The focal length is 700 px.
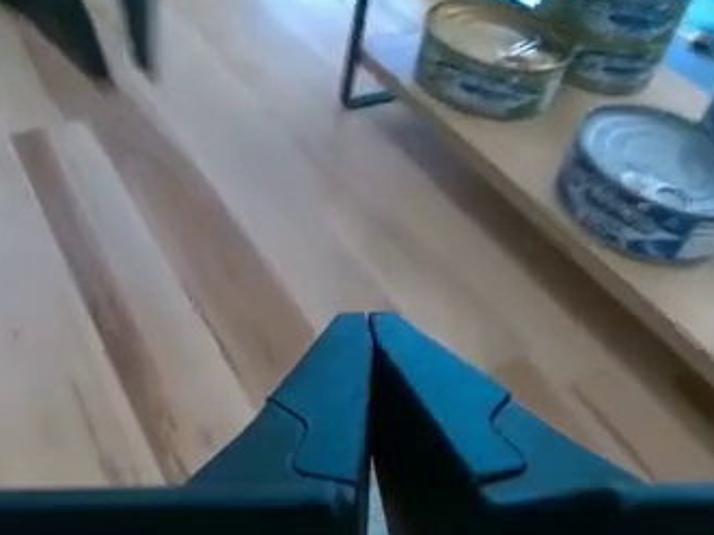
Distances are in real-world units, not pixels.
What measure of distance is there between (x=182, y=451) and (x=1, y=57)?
311mm

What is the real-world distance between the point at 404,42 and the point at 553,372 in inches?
8.91

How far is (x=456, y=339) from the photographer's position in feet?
1.097

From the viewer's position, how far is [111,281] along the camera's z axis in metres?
0.320

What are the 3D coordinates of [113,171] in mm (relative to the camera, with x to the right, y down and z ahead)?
(-134, -53, 374)

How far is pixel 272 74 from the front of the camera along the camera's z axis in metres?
0.473

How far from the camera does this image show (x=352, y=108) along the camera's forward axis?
0.459 m

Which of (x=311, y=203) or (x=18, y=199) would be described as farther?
(x=311, y=203)

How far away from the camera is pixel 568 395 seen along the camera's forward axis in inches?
12.77

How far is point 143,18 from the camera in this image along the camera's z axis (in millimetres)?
188

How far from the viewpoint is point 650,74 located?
436 mm

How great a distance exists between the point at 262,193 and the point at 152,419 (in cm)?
15.1

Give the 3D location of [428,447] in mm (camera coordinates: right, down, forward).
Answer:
(7, 18, 73)

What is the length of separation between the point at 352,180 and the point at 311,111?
0.073 meters

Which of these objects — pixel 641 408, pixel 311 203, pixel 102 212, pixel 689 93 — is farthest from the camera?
pixel 689 93

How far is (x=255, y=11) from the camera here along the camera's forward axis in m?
0.536

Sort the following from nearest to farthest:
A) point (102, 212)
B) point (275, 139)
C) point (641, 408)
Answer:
1. point (641, 408)
2. point (102, 212)
3. point (275, 139)

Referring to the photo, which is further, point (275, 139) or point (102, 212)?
point (275, 139)

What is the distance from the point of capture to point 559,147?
1.262ft

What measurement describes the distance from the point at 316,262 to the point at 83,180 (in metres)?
0.133

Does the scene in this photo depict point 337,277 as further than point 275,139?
No

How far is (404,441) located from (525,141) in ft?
1.067

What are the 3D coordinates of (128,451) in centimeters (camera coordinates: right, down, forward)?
(-8.6, 6.9, 26.4)
